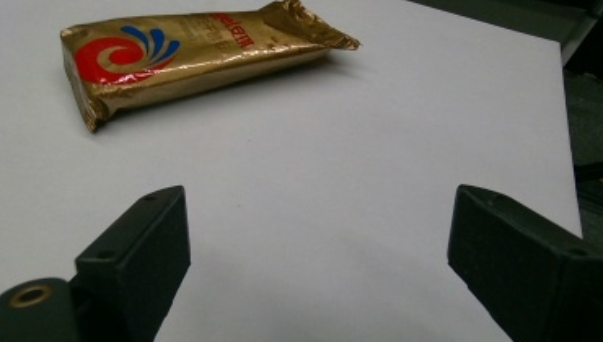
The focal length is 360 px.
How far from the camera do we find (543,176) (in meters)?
0.217

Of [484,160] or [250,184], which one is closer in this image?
[250,184]

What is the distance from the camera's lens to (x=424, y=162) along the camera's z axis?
0.688ft

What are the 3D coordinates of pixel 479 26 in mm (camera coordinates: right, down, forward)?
(184, -149, 374)

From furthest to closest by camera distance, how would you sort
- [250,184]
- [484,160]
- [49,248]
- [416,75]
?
[416,75]
[484,160]
[250,184]
[49,248]

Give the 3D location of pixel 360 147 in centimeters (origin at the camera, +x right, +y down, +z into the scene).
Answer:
(3.5, -1.4, 21.0)

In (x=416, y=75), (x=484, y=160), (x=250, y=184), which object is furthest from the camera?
(x=416, y=75)

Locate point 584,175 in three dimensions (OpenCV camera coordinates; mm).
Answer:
(847, 13, 1089)

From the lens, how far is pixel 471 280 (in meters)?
0.086

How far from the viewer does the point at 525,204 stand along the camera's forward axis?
0.646 feet

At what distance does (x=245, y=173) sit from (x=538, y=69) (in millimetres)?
291

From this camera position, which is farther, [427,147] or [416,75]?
[416,75]

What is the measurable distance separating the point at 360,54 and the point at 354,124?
96mm

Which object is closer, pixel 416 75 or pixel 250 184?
pixel 250 184

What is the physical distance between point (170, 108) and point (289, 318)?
0.142m

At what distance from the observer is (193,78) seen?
209mm

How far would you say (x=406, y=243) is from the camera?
16.7 centimetres

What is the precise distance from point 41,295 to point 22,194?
0.125m

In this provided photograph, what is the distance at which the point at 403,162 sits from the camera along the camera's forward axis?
207mm

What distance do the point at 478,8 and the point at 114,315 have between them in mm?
1929

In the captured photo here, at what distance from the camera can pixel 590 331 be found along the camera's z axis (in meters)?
0.064

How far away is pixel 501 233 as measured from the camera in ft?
0.255

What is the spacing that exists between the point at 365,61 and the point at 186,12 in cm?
16.0
